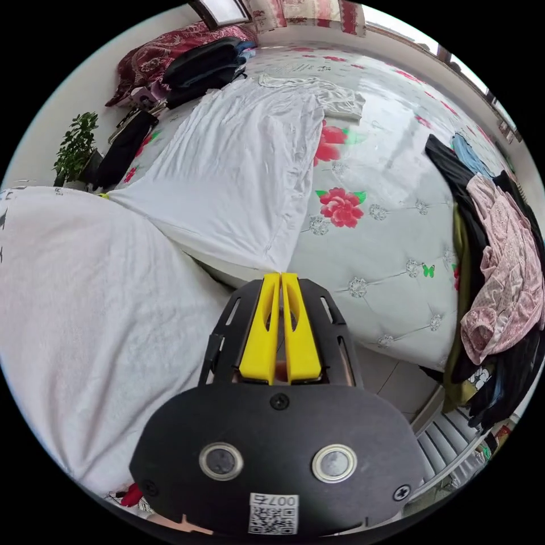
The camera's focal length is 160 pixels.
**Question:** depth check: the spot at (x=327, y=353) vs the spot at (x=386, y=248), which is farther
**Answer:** the spot at (x=386, y=248)

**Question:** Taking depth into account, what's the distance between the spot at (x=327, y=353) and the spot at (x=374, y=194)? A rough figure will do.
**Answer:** 318 mm

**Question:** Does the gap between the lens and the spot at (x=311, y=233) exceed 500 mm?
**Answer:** nope

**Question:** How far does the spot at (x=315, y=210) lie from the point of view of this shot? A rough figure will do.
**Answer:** 269 mm

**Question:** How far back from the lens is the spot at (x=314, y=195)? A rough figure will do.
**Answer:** 272 mm

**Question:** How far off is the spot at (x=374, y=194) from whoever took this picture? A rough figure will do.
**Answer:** 252 mm

